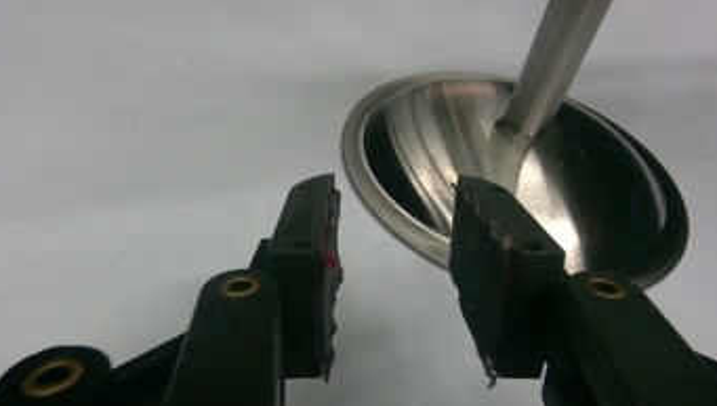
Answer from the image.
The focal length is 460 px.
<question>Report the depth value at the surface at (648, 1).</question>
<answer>15.6 inches</answer>
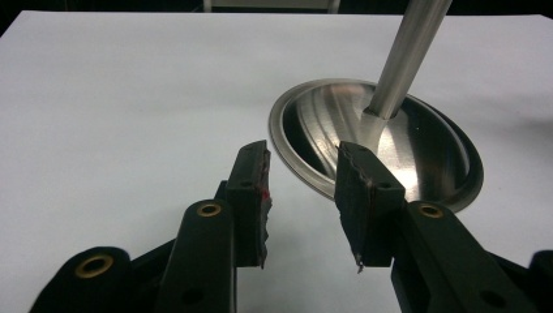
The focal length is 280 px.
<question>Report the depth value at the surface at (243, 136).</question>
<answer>7.4 inches</answer>
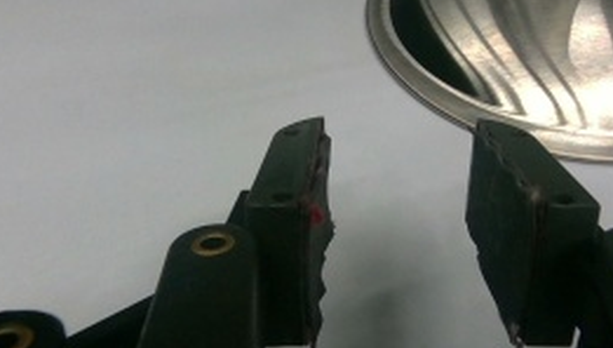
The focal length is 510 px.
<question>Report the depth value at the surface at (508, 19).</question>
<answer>6.9 inches</answer>
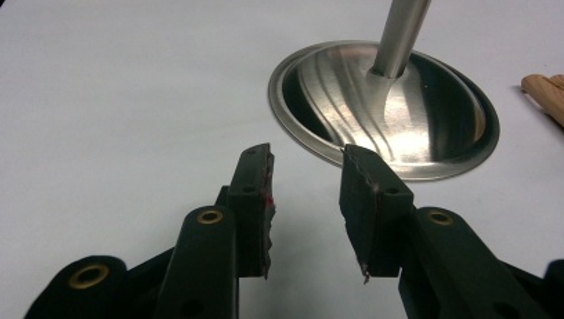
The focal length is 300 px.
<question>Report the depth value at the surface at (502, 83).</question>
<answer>8.8 inches</answer>
